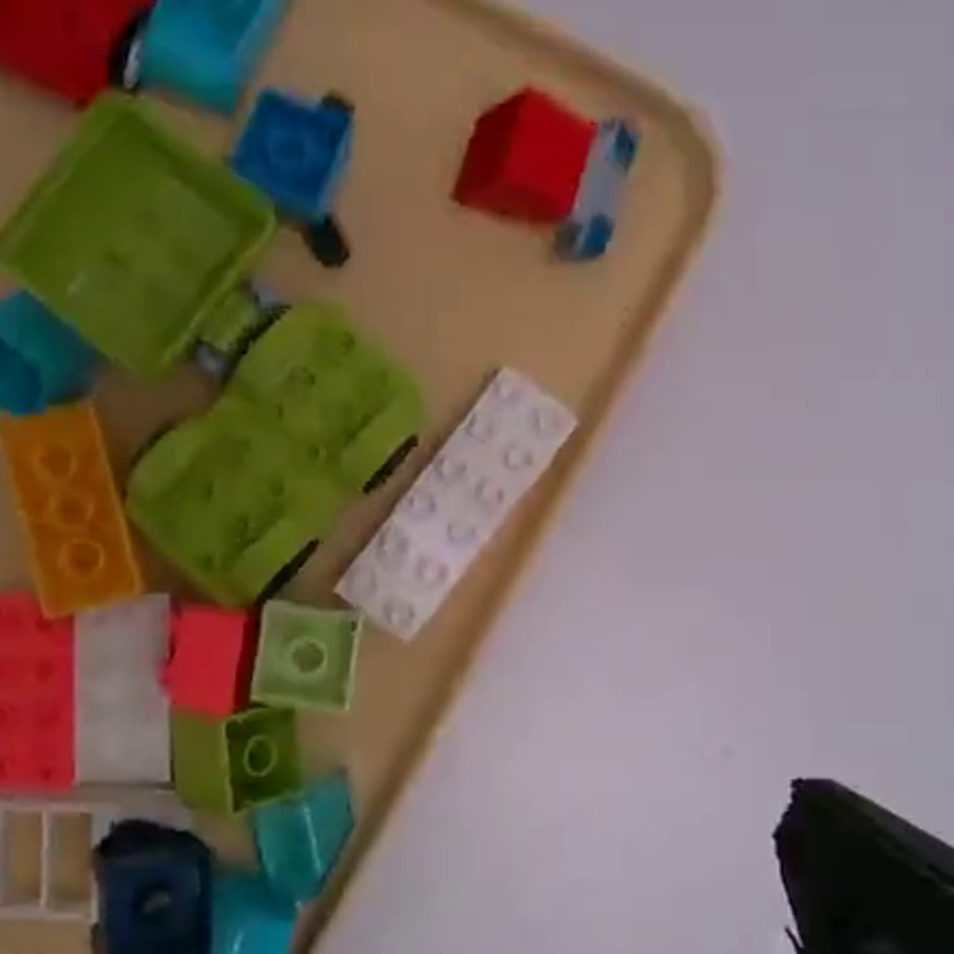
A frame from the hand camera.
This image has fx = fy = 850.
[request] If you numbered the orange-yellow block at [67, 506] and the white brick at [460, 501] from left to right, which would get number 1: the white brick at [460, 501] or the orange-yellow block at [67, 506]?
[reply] the orange-yellow block
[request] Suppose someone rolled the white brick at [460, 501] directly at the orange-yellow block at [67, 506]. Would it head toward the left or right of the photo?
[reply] left
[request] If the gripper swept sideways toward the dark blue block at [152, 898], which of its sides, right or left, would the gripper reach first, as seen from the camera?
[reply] right
